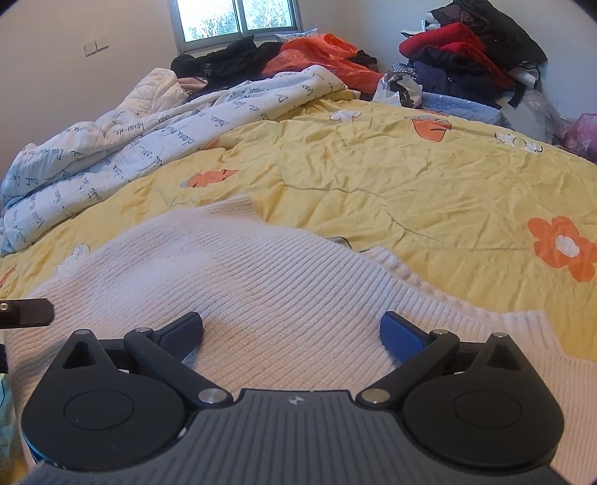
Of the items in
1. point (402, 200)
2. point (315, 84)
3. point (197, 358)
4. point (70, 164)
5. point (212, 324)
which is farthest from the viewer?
point (315, 84)

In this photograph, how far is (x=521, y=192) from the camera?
9.38 inches

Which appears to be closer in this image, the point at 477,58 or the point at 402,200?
the point at 402,200

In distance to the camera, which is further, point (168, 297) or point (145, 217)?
point (145, 217)

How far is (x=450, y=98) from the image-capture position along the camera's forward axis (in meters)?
0.605

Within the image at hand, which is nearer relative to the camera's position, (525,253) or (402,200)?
(525,253)

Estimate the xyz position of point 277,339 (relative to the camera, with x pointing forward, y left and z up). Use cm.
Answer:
(14.0, 0.9, -4.7)

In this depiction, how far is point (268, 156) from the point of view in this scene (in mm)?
374

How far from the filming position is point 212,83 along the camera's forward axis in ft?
2.638

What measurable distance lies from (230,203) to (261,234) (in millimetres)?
55

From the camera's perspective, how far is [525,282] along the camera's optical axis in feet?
0.504

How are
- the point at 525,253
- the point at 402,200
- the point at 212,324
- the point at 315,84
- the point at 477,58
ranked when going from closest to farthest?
1. the point at 212,324
2. the point at 525,253
3. the point at 402,200
4. the point at 315,84
5. the point at 477,58

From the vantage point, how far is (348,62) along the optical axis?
2.555 feet

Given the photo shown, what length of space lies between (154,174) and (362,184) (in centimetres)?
32.9

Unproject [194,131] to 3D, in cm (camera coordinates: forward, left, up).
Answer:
(44.8, 18.2, 21.4)

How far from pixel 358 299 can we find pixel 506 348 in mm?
97

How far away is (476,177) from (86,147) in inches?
25.42

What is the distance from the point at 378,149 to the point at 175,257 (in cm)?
29.3

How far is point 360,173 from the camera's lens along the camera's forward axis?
0.996 feet

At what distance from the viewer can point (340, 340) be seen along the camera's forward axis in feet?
0.456

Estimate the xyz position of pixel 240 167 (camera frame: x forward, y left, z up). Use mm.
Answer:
(370, 75, 114)

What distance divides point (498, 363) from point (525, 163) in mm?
379

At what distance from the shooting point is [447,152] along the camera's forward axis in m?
0.325
